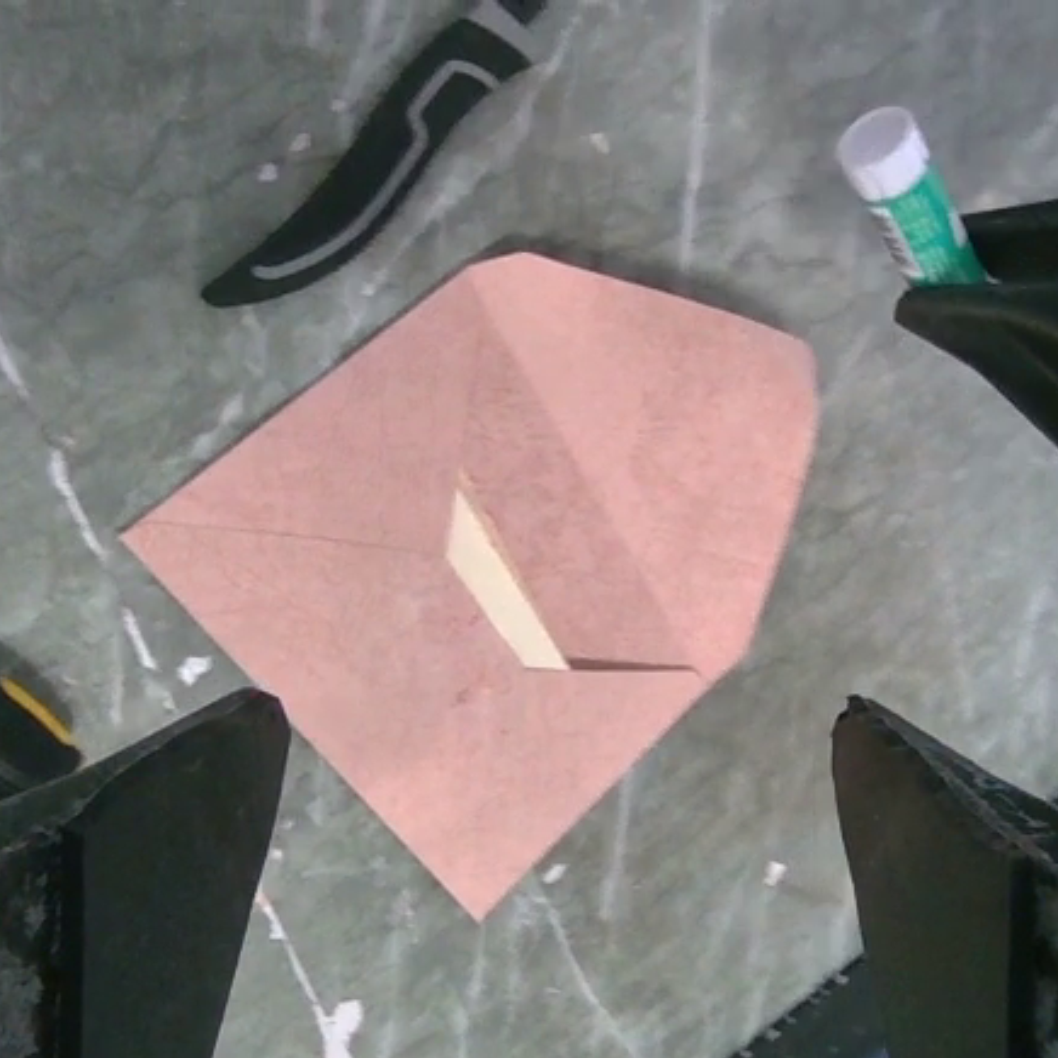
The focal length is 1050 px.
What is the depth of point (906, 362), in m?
0.380
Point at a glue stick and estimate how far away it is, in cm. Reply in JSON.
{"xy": [882, 151], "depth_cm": 25.2}
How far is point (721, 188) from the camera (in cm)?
31.6
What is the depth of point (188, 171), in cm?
23.5
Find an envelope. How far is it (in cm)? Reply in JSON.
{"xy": [467, 556], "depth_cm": 29.7}
